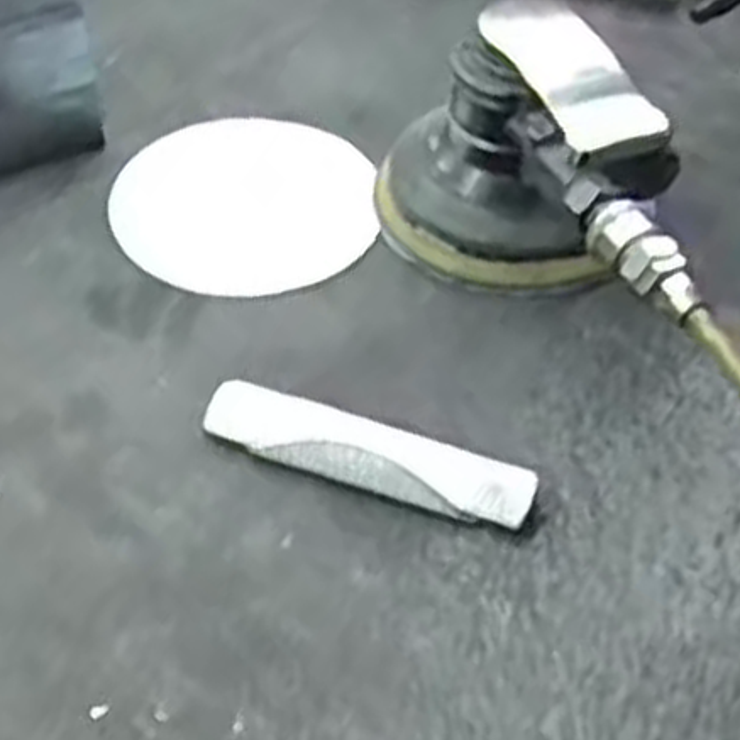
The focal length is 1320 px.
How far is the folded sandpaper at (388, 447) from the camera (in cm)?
45.9
